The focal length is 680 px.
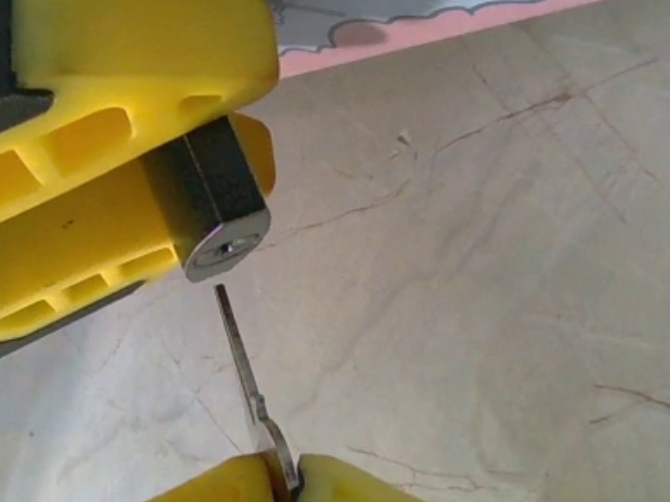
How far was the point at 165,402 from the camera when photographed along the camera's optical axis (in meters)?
0.20

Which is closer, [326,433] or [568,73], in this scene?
[568,73]

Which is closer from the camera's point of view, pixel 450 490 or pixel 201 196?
pixel 201 196

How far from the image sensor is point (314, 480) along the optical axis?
0.08m

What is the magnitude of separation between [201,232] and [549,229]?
0.175 feet

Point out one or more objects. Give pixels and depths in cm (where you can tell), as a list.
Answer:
- marble table (591, 257): 10.2 cm
- tiny black padlock (203, 189): 9.1 cm
- thin metal key (246, 360)

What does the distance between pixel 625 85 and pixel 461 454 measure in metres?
0.06

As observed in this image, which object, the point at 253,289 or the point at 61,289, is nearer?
the point at 61,289

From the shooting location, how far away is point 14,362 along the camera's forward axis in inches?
12.86

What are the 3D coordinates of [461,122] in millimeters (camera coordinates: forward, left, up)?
(125, -23, 23)

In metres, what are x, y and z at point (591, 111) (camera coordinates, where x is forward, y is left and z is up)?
(0.105, -0.038, 0.021)

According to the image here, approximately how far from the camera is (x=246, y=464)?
87mm

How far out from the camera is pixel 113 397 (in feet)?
0.74

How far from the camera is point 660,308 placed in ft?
0.31

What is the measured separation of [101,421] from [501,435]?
0.542 ft

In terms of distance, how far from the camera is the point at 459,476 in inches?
4.48

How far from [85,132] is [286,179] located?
8.6cm

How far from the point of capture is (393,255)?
0.13 metres
